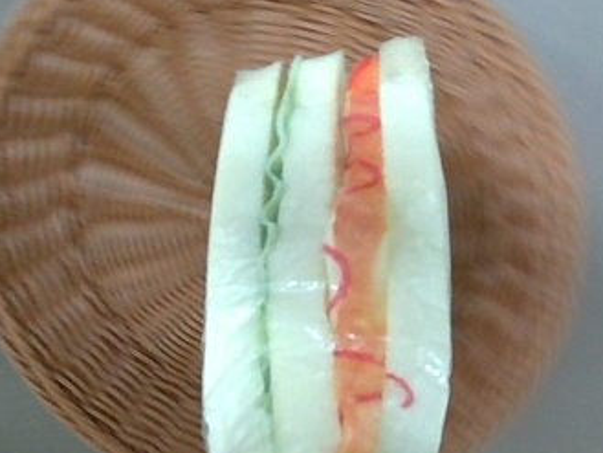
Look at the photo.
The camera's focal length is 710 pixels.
Not the pixel distance, the real one: how far is point (120, 266) from point (389, 356)? Roughly is fine.

293 mm.

What's the camera's distance to point (22, 287)? Roughly is fine.

376 mm.

Need to know the nearer one: point (433, 426) or point (120, 266).

Point (433, 426).

Could you estimate how far point (389, 356) is from the camera? Roughly is fine.

127 mm.

How much is the distance from point (112, 121) to point (396, 162)? Roughly is fine.

264 mm.

